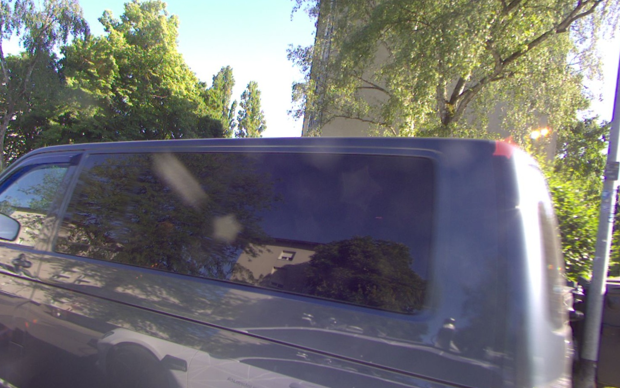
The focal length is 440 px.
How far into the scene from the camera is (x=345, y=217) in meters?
1.73

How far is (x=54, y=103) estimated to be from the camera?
32.7 meters

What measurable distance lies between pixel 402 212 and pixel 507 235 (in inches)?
15.6

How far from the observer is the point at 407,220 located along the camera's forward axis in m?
1.58

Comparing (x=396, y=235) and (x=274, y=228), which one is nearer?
(x=396, y=235)

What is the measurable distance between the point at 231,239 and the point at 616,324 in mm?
5071

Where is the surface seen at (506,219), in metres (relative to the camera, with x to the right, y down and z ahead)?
(0.63, 0.08, 1.47)

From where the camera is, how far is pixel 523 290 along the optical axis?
131 centimetres

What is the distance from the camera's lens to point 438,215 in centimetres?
148

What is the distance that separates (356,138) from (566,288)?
3.05 feet

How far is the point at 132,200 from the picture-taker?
90.2 inches

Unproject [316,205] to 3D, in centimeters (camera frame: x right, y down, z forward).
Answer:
(2, 5, 176)

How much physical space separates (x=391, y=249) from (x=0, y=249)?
7.89 ft

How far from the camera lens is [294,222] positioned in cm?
187

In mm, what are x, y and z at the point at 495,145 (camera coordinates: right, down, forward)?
(652, -160, 1644)

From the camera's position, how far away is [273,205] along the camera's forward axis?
1.98 meters

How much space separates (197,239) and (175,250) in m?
0.80

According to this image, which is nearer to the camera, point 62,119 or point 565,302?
point 565,302

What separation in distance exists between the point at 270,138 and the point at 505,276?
1.11m

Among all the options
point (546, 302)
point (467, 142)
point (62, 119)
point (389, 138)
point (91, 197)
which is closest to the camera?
point (546, 302)

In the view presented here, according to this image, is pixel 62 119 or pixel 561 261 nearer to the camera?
pixel 561 261

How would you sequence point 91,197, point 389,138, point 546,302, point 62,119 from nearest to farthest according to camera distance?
point 546,302
point 389,138
point 91,197
point 62,119

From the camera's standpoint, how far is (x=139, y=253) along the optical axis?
7.90 ft
